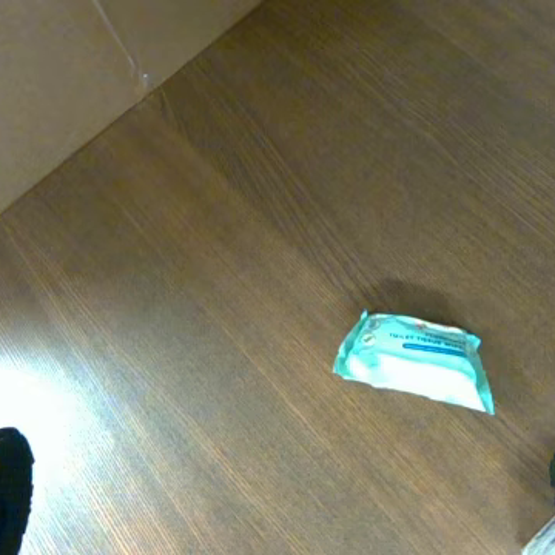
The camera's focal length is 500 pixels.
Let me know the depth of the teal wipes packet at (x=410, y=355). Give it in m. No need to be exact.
The range from the camera to the teal wipes packet at (x=410, y=355) is 0.39 m.
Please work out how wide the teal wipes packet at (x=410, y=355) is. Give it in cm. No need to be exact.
The breadth of the teal wipes packet at (x=410, y=355) is about 6 cm.
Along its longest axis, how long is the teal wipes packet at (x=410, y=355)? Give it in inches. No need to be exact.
The real-world length of the teal wipes packet at (x=410, y=355) comes to approximately 4 in.
